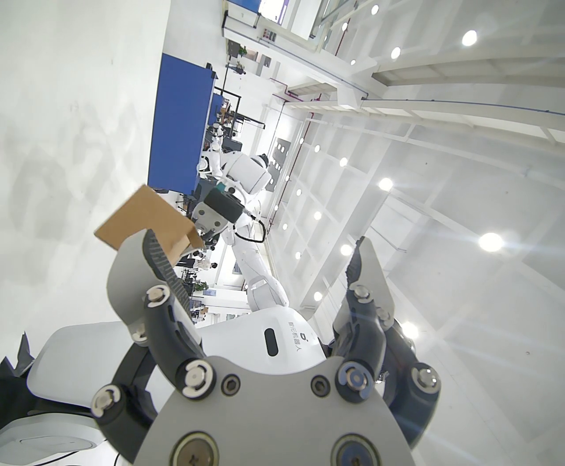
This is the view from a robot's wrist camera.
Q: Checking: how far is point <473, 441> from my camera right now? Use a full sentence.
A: Point <473, 441> has a depth from the camera of 2658 mm.
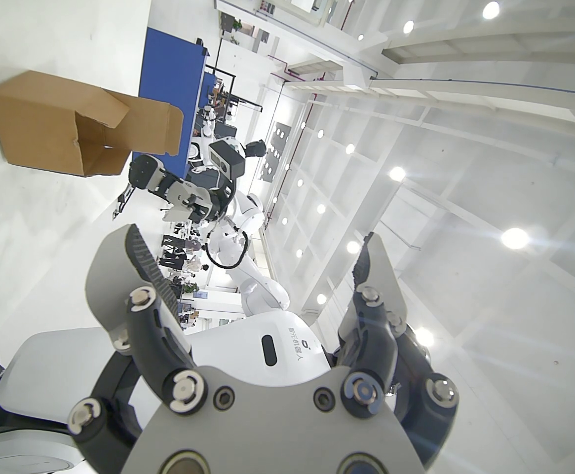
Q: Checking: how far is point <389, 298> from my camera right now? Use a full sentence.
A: Point <389, 298> has a depth from the camera of 92 mm.
